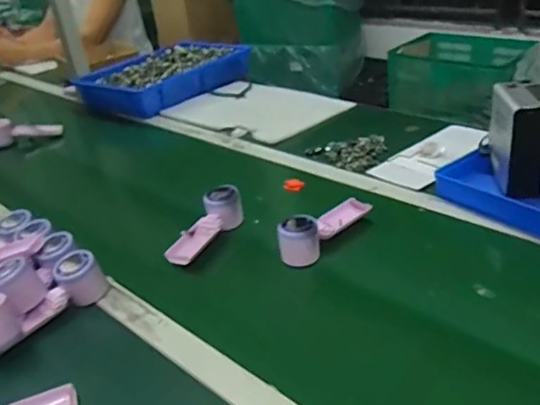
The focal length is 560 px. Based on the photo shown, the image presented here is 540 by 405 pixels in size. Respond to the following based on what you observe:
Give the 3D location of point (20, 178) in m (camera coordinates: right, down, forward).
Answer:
(-0.617, -0.060, 1.407)

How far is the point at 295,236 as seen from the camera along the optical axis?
0.76 m

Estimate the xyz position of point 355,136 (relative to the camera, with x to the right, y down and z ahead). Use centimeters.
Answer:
(17.3, -13.3, 112.0)

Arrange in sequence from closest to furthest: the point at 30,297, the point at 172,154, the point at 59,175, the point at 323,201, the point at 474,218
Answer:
the point at 30,297 → the point at 474,218 → the point at 323,201 → the point at 172,154 → the point at 59,175

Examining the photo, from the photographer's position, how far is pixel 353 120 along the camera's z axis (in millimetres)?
1182

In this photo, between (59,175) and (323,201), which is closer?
(323,201)

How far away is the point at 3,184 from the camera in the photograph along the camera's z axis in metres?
1.40

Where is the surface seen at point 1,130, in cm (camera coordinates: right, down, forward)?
(-64.5, -17.3, 136.8)

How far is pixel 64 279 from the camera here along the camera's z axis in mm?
743

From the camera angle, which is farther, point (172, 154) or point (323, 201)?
point (172, 154)

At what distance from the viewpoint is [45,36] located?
210.3 centimetres

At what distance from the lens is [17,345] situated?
0.70m

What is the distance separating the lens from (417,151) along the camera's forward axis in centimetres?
102.0

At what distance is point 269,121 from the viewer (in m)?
1.44

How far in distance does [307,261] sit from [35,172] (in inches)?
35.78

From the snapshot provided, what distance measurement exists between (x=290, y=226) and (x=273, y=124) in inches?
27.79

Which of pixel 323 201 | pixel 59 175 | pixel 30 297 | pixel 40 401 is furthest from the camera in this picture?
pixel 59 175

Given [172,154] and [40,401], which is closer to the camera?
[40,401]

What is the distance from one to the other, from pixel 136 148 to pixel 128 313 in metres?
0.61

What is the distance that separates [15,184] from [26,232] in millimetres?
613

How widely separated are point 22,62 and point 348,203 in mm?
1696

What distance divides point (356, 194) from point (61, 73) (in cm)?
128.4

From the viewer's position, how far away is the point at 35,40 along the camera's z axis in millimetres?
2109
